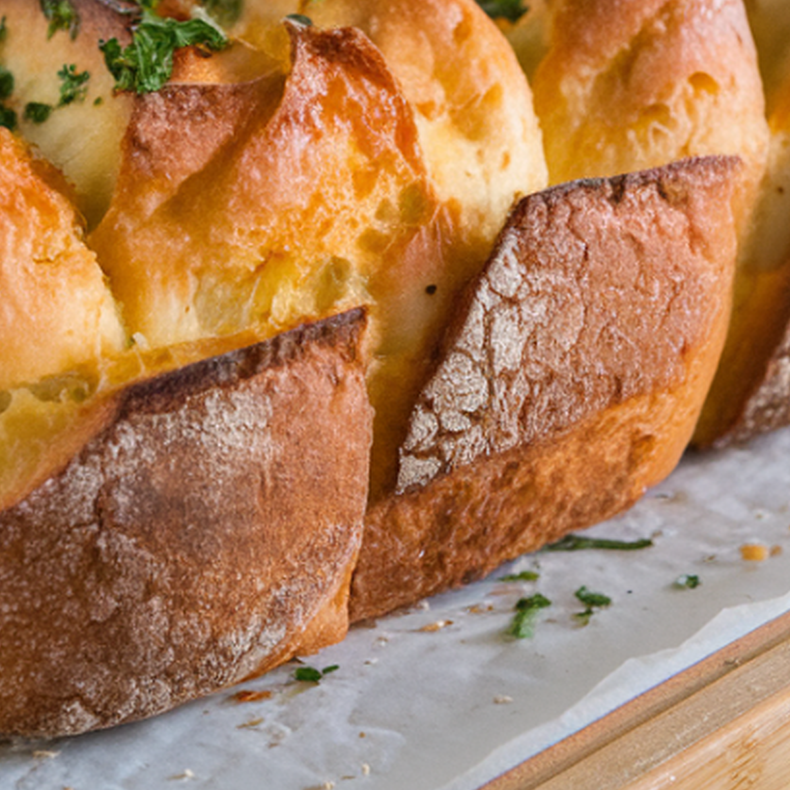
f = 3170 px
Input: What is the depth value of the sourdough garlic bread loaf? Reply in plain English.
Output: From the viewpoint of this photo, the sourdough garlic bread loaf is 43.9 cm away.
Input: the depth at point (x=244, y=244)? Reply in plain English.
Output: The range from the camera to point (x=244, y=244) is 43.9 cm.
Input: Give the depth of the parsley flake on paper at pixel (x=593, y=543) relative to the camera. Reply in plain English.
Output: The distance from the camera to the parsley flake on paper at pixel (x=593, y=543) is 48.6 cm.
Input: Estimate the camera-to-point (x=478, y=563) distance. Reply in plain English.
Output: The estimated depth of point (x=478, y=563) from the camera is 47.5 cm.
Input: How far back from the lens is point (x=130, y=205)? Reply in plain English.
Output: The z-distance from the camera to point (x=130, y=205) is 43.7 cm.
